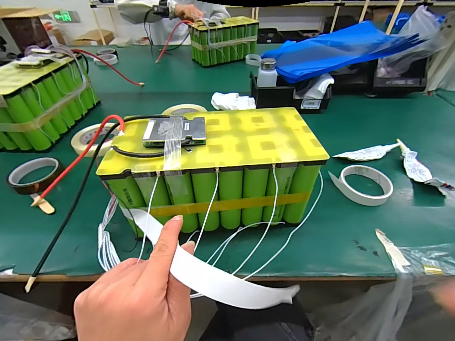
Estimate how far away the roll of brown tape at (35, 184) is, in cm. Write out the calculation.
Edge pixels: (16, 192), (57, 159)
True span ≈ 10.9 cm
Span in the image = sqrt((57 - 16)^2 + (192 - 159)^2) = 53 px
Focal length ≈ 220 px
Depth = focal length * true span / span in the image = 220 * 10.9 / 53 = 45.2 cm
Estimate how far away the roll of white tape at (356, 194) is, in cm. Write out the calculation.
Edge pixels: (328, 172), (392, 193)
True span ≈ 12.7 cm
Span in the image = sqrt((392 - 328)^2 + (193 - 172)^2) = 67 px
Depth = focal length * true span / span in the image = 220 * 12.7 / 67 = 41.7 cm
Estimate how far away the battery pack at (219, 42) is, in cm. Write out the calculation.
Edge pixels: (190, 45), (257, 36)
True span ≈ 29.3 cm
Span in the image = sqrt((257 - 190)^2 + (45 - 36)^2) = 68 px
Depth = focal length * true span / span in the image = 220 * 29.3 / 68 = 94.8 cm
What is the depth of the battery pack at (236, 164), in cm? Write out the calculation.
Edge pixels: (95, 174), (329, 156)
True span ≈ 37.2 cm
Span in the image = sqrt((329 - 95)^2 + (174 - 156)^2) = 235 px
Depth = focal length * true span / span in the image = 220 * 37.2 / 235 = 34.8 cm
